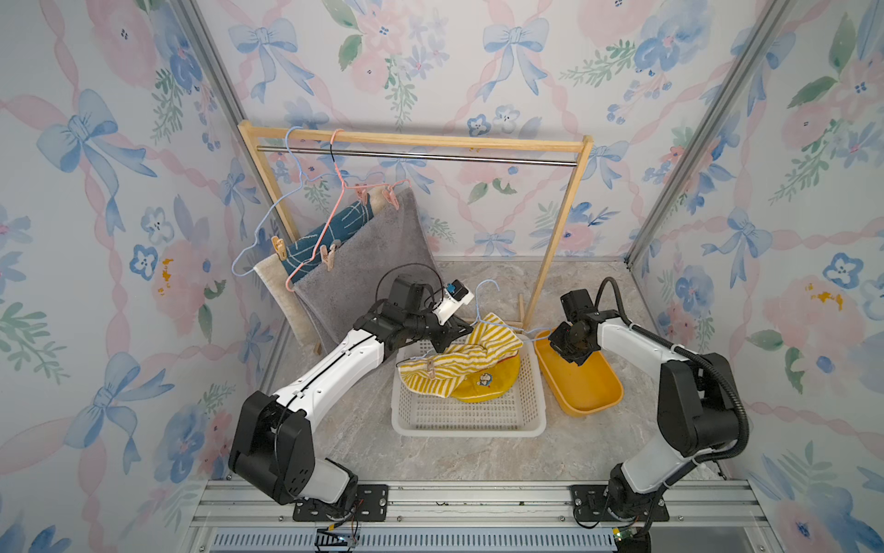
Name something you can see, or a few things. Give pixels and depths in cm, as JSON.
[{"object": "aluminium base rail", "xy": [465, 517], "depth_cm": 74.8}, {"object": "grey terry towel", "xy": [393, 244], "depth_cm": 85.0}, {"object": "orange clothespin", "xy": [278, 244], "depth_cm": 66.6}, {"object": "white perforated plastic basket", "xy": [520, 411], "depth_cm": 87.5}, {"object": "dark teal patterned towel", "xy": [302, 252], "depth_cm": 73.1}, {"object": "beige towel", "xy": [273, 273], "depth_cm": 71.3}]
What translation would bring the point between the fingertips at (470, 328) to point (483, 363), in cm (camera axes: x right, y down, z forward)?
3.1, 8.3, 2.1
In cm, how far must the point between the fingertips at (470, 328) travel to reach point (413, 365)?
15.8
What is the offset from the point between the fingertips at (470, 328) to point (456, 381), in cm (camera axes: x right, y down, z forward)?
-3.2, 14.0, 7.1
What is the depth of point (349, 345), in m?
0.549
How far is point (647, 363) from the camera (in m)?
0.553
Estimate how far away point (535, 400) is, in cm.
82.0
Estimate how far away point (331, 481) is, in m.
0.603
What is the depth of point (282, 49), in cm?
77.4
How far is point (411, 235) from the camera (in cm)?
93.3
